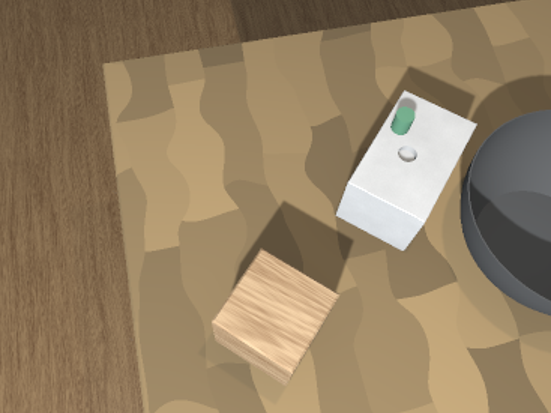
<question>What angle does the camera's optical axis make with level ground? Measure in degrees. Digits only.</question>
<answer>63</answer>
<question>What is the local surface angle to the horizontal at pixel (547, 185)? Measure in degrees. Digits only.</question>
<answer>50</answer>
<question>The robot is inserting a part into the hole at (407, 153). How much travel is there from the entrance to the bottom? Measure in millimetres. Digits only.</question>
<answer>6</answer>
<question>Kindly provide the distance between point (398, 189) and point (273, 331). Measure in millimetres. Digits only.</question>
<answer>142</answer>
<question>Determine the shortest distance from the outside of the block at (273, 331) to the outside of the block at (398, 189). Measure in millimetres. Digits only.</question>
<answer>81</answer>
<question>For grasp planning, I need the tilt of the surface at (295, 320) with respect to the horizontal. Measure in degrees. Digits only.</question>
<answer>0</answer>
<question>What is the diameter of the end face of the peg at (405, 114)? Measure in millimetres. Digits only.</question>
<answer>14</answer>
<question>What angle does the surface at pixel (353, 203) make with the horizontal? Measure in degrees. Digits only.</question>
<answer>90</answer>
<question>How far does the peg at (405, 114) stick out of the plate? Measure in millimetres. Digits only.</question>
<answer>16</answer>
